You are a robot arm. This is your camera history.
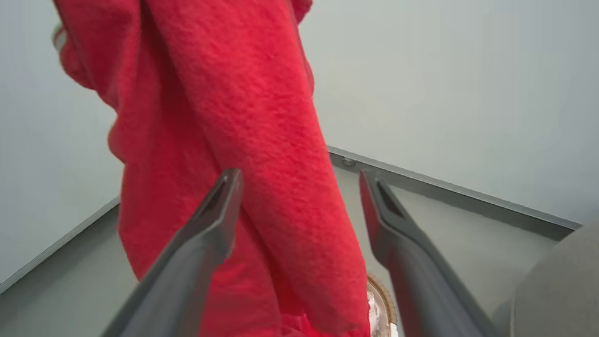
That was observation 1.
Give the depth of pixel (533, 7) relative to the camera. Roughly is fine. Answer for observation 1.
44 centimeters

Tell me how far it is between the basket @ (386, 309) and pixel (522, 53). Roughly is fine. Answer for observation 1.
46 centimeters

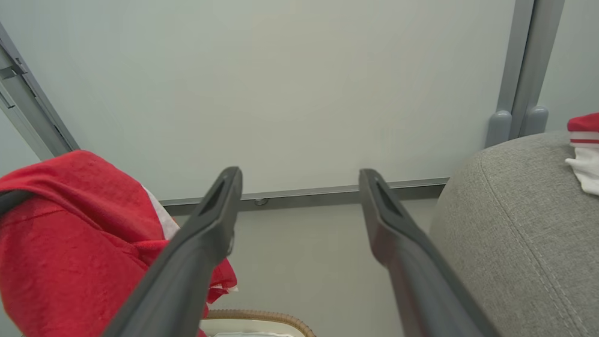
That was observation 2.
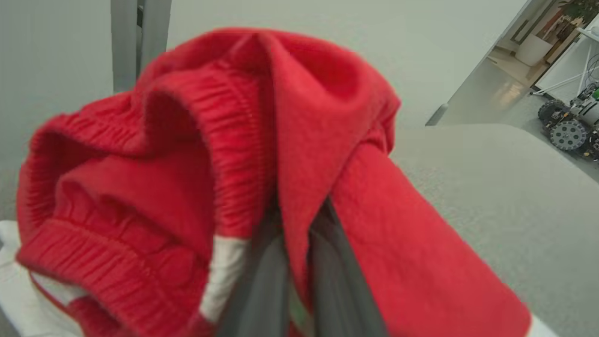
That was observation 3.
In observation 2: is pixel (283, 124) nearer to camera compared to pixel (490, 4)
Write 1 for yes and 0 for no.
0

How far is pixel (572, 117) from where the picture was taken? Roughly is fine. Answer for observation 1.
50 centimeters

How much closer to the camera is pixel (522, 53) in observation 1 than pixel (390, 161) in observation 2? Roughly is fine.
19 centimeters

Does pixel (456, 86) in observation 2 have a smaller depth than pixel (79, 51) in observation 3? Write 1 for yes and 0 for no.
0

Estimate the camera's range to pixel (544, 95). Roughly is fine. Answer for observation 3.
303 centimeters

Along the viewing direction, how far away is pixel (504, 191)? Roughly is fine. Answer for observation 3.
41 centimeters

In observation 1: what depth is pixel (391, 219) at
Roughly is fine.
9 centimeters

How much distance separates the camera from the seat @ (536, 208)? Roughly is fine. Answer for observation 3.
41 centimeters

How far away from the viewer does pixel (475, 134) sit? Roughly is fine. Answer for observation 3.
53 centimeters

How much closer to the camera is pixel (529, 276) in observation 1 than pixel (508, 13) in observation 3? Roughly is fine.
42 centimeters

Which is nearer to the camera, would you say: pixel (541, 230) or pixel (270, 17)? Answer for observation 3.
pixel (541, 230)

